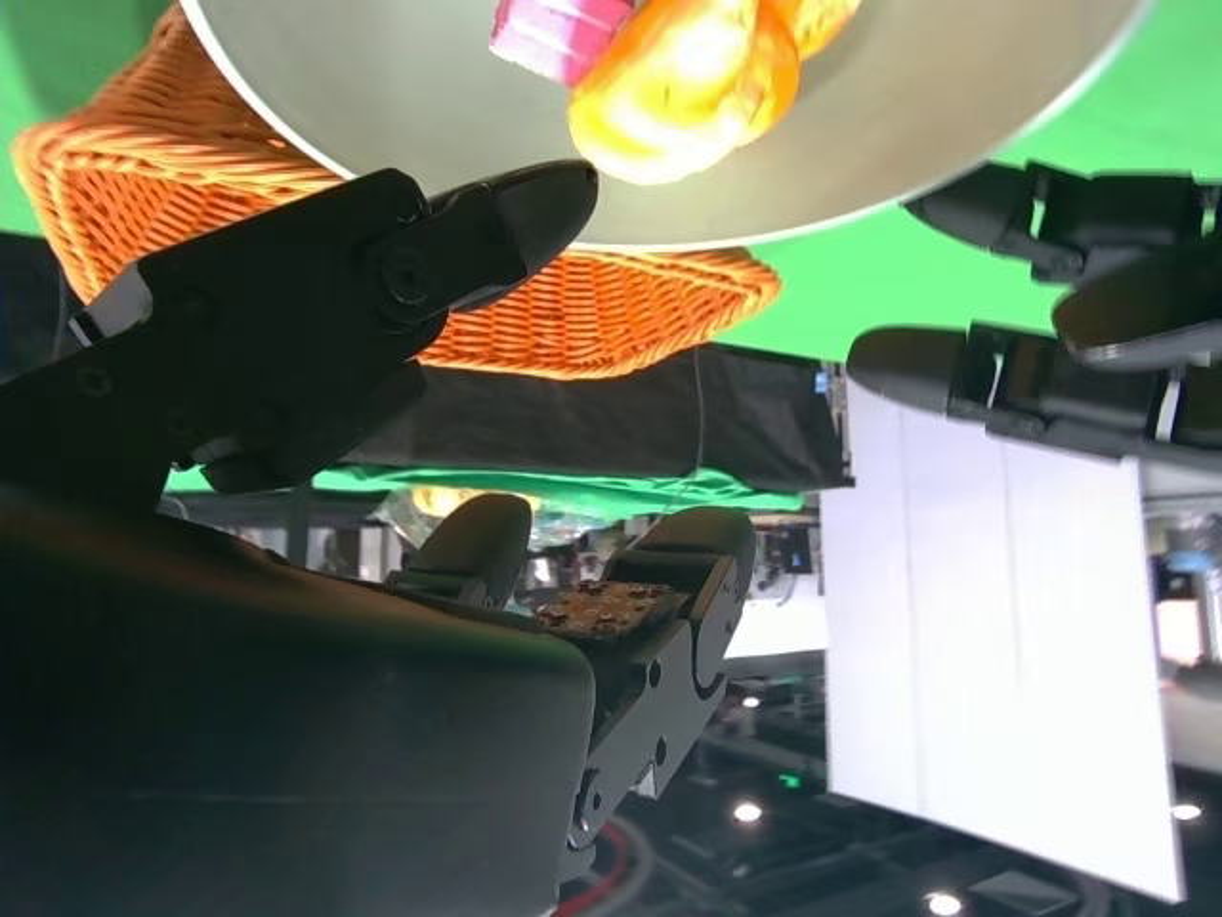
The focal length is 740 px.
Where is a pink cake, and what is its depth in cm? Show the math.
Pixel: (556, 29)
Endpoints: (489, 43), (610, 43)
Size in the image = 610 - 489 = 121 px
Physical size ≈ 3.2 cm
Distance = focal length · physical size / size in the image = 740 · 3.2 / 121 = 19.6 cm
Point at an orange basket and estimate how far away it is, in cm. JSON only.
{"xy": [575, 316], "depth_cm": 47.3}
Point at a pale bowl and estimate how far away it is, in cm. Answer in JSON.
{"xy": [955, 115], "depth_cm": 20.9}
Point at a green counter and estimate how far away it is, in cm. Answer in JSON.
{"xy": [860, 268], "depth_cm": 53.1}
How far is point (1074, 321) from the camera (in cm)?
16.8
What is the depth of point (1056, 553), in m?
2.022
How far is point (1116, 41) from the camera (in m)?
0.161
